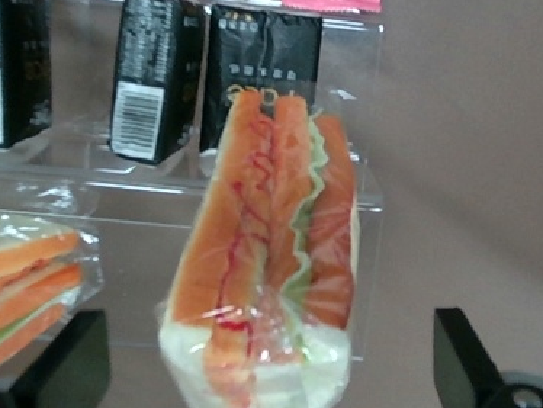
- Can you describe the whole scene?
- A long bun-style sandwich with a red squiggle and a green leafy filling lies in clear wrap near the middle, and part of another wrapped sandwich shows at the left. Black packages sit in clear plastic holders at the top, against a plain brownish-grey surface. Two dark gripper fingers reach in from the bottom corners.
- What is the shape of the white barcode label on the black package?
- Rectangular
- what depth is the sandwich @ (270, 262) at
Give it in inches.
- 6.1 inches.
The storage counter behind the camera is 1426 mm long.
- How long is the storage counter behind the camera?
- The storage counter is 1426 mm long.
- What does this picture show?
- It shows plastic-wrapped sandwiches and black packages in and around clear plastic holders, with dark gripper fingers at the lower edges.
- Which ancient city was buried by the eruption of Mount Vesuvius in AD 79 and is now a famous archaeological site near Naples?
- The city was Pompeii.
